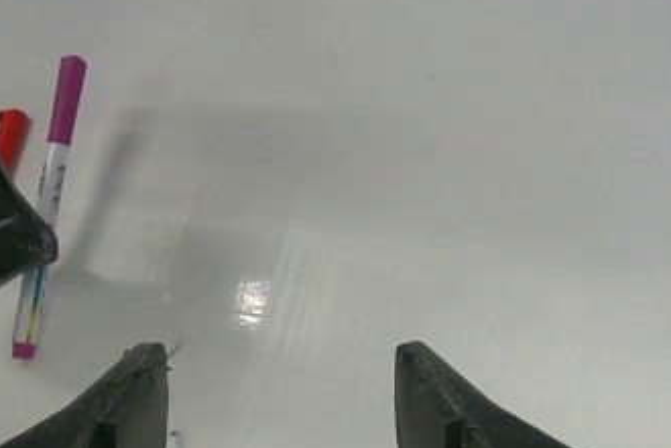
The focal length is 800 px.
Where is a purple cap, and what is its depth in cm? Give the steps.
Position in the image: (72, 76)
Opposite edges: (58, 143), (75, 56)
Apparent size = sqrt((75 - 58)^2 + (143 - 56)^2) = 89 px
True size ≈ 4.4 cm
Depth = focal length * true size / apparent size = 800 * 4.4 / 89 = 39.6 cm
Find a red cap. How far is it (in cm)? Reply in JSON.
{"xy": [13, 121], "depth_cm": 41.2}
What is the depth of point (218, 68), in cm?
40.7
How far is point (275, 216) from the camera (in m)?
0.36
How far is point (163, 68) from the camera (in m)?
0.41
